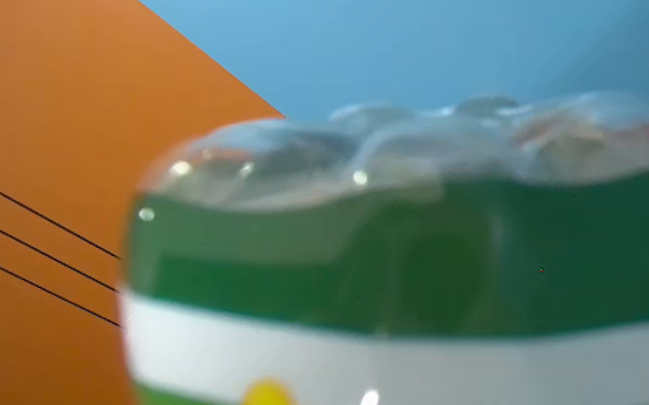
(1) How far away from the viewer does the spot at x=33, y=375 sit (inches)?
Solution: 25.7 inches
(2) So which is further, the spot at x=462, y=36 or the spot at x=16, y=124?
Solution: the spot at x=16, y=124
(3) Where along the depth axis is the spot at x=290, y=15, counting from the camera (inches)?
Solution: 16.1 inches
